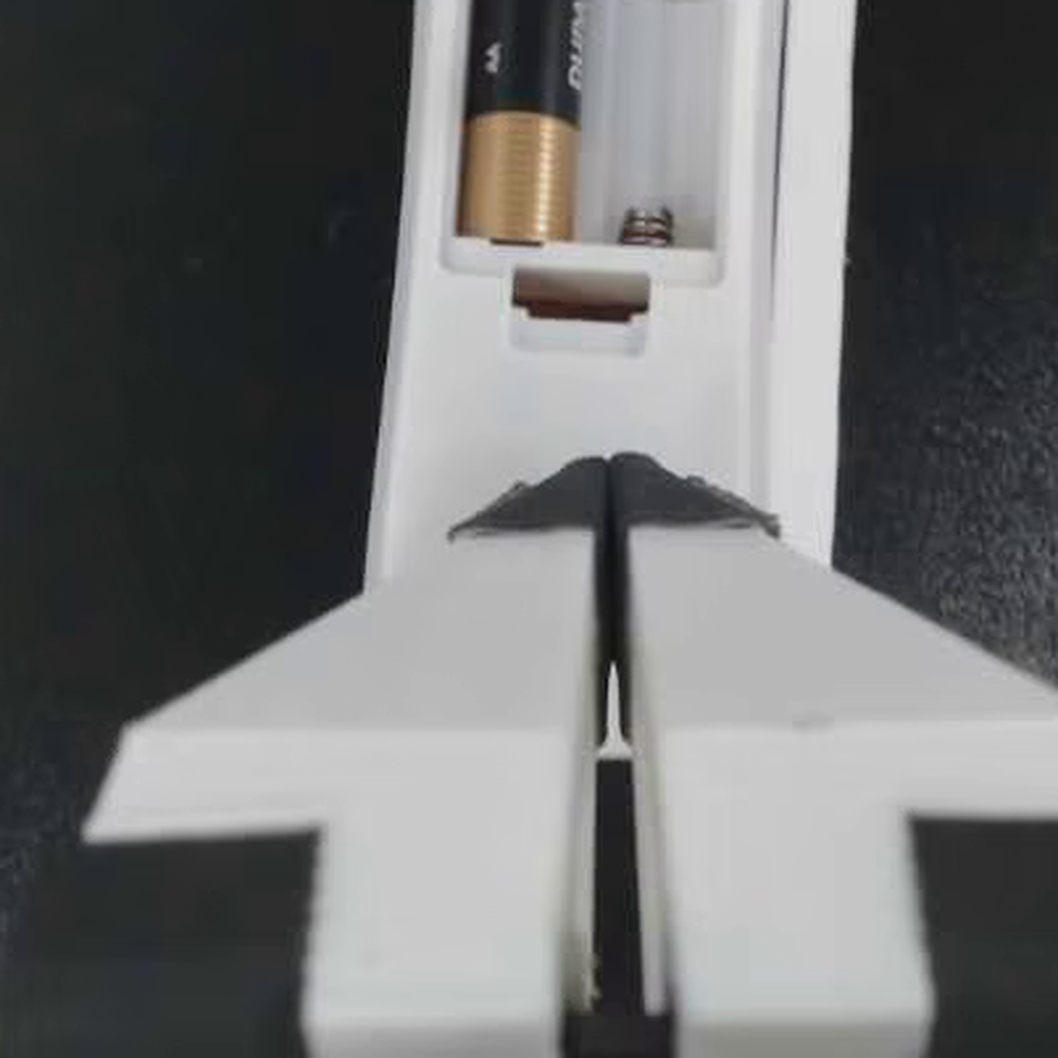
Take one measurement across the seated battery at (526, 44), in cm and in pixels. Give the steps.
Physical size ≈ 1.3 cm
Endpoints: (471, 41), (583, 48)
Apparent size = √((583 - 471)² + (48 - 41)²) = 112 px
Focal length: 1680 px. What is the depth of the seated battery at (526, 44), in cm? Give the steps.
Distance = focal length × physical size / apparent size = 1680 × 1.3 / 112 = 19.5 cm
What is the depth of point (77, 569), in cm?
21.5
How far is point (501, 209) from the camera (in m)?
0.190
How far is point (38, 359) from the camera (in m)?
0.220
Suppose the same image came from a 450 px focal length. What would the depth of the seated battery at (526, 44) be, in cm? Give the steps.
Distance = focal length × physical size / apparent size = 450 × 1.3 / 112 = 5.2 cm
